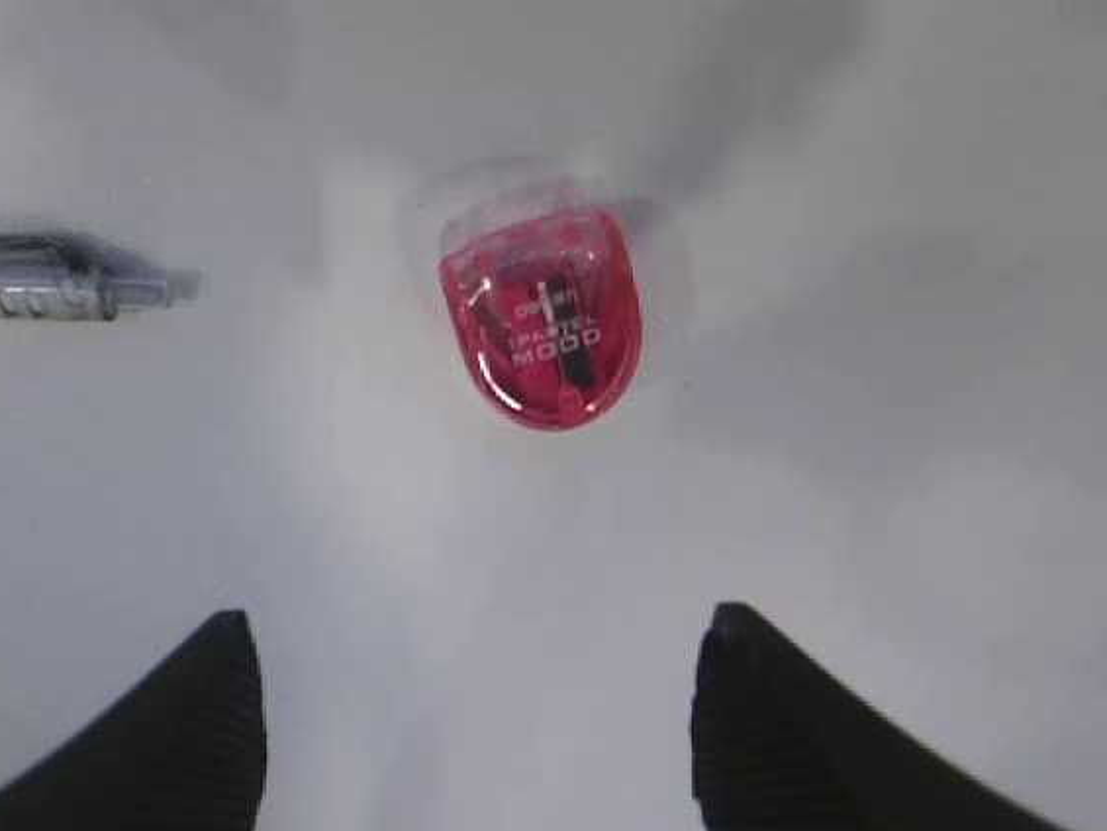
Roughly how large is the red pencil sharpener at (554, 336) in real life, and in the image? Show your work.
Real size: about 4.0 cm
Endpoints: (521, 225), (581, 424)
Apparent size = sqrt((581 - 521)^2 + (424 - 225)^2) = 208 px
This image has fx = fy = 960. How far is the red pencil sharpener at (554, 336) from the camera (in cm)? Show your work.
Depth = focal length * real size / apparent size = 960 * 4.0 / 208 = 18.5 cm
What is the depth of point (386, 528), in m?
0.215
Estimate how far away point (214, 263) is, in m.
0.193
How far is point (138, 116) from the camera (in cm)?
18.3
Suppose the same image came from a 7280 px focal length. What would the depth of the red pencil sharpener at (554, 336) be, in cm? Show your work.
Depth = focal length * real size / apparent size = 7280 * 4.0 / 208 = 140.0 cm
